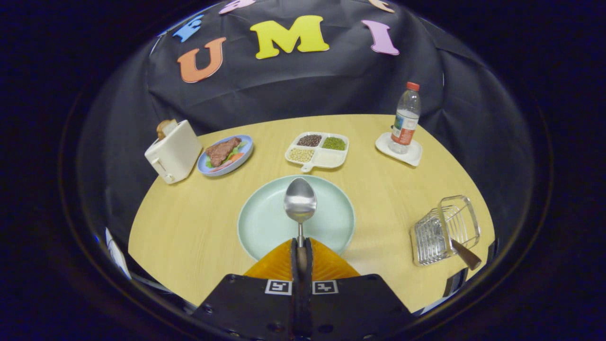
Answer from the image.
Who's farther from the camera here, the metal spoon near x=300, y=201 or the round wooden table near x=189, y=222?
Answer: round wooden table
Of the pale green plate near x=265, y=222 and the point at x=408, y=163, which lies nearer to the camera?
Answer: pale green plate near x=265, y=222
Tell me the distance from the viewpoint to the point at x=257, y=109. In centimeters, please.
Answer: 69.2
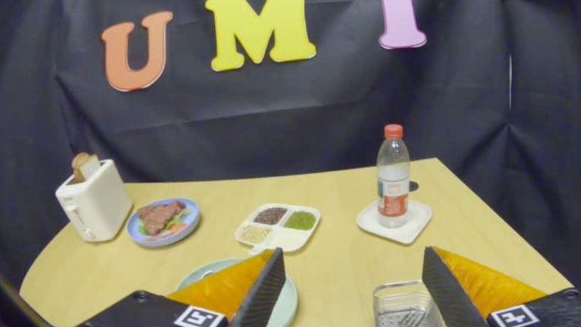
Who's farther from the camera here, the plate near x=284, y=307 or the point at x=414, y=233?
Answer: point at x=414, y=233
Of the point at x=525, y=210 and the pale wooden table near x=335, y=222, which lies nearer to the camera?
Answer: pale wooden table near x=335, y=222
Tell me the distance from the viewpoint to the point at x=228, y=56. In centimeters, please.
Answer: 84.3
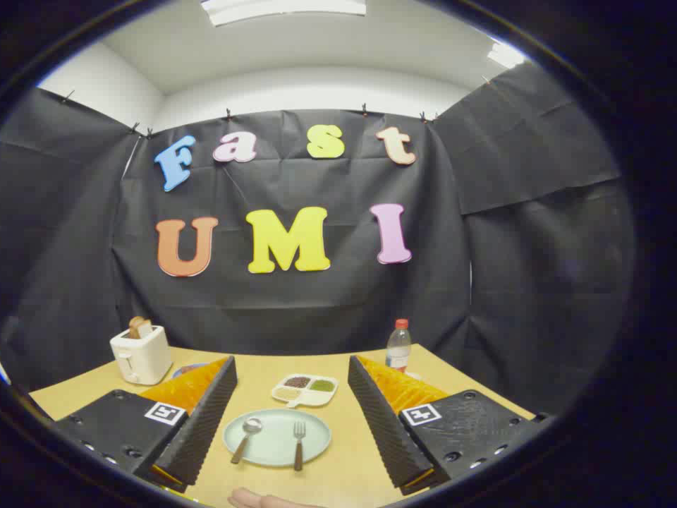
Who's farther from the camera here, the point at x=395, y=132 or the bottle near x=399, y=345?
Answer: point at x=395, y=132
Of the point at x=441, y=228 and the white divided dish near x=305, y=389, which lies nearer to the camera?
Answer: white divided dish near x=305, y=389
Tell me the distance from the viewpoint to the point at x=257, y=204. In centimeters, please.
Answer: 93.9
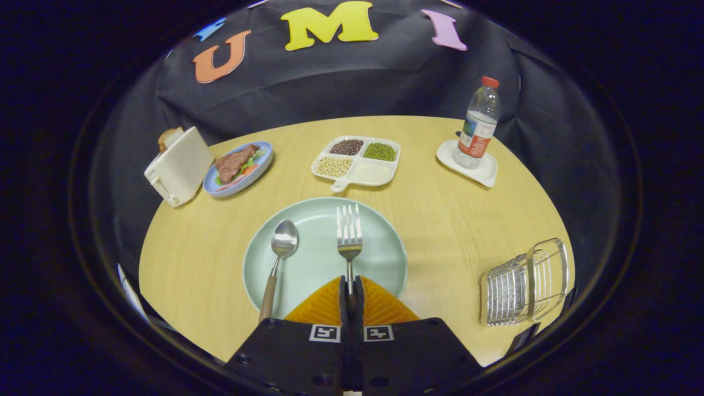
Who's farther from the camera here, the point at x=277, y=99 or the plate near x=385, y=258?
Answer: point at x=277, y=99
Of the point at x=494, y=163 and the point at x=227, y=290, which lies nearer to the camera?
Answer: point at x=227, y=290
Tell me the distance from the viewpoint to the point at x=469, y=225. In centimeters, please.
Answer: 23.5
